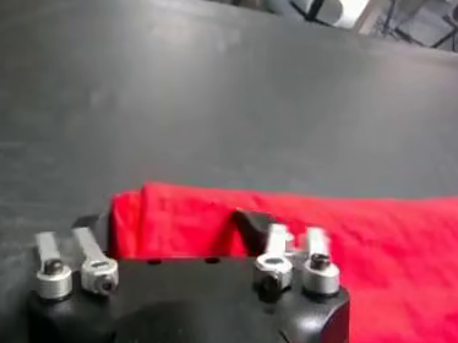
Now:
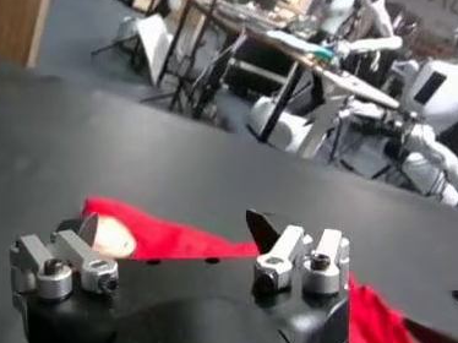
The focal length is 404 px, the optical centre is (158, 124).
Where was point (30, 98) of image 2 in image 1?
[83, 12]
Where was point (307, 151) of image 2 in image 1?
[366, 25]
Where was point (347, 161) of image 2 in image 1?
[403, 30]
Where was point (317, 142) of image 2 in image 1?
[377, 13]
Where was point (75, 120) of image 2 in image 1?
[140, 32]
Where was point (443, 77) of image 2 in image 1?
out of view
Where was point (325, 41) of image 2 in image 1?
out of view
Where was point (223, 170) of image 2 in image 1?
[314, 70]
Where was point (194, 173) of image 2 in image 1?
[283, 78]
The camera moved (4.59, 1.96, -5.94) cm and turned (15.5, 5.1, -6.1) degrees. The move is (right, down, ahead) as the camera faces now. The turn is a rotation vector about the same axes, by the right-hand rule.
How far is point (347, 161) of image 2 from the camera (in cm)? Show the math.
Match in image 1: (403, 30)
Lens distortion: small
Corrected for the turn = (403, 30) rotated by (-15.5, -5.1, 6.1) degrees = (355, 165)
Parallax in x = 355 - 347 = 8 px, too small to triangulate
Depth by eye ~ 325.4 cm
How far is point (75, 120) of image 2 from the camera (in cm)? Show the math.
Match in image 1: (140, 32)
Lens distortion: small
Corrected for the turn = (140, 32) rotated by (-15.5, -5.1, 6.1) degrees = (108, 139)
Parallax in x = 108 - 75 = 33 px
Pixels from centre = 108 - 158 = -50 px
Depth = (focal length * move right - pixels from centre * move ahead) / parallax = (404 * 4.59 - (-50) * (-5.94)) / 33 = (1854.36 - 297) / 33 = 1557.36 / 33 = 47.2 cm
